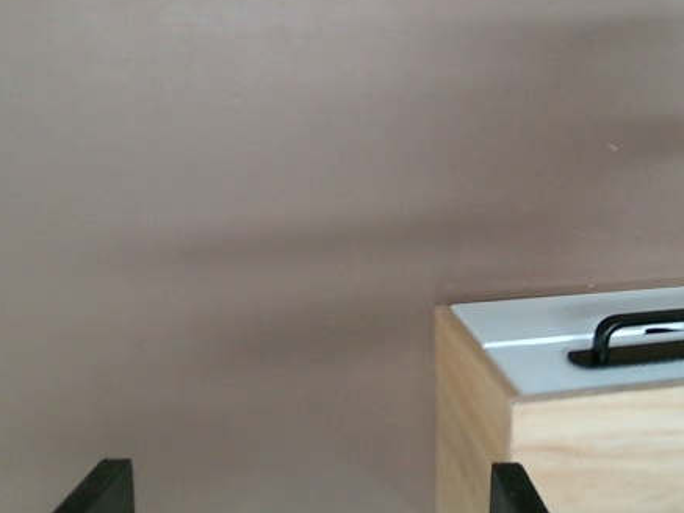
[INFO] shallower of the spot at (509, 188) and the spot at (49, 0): The spot at (49, 0)
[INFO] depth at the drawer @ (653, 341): 17.8 inches
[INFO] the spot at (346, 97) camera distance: 21.0 inches
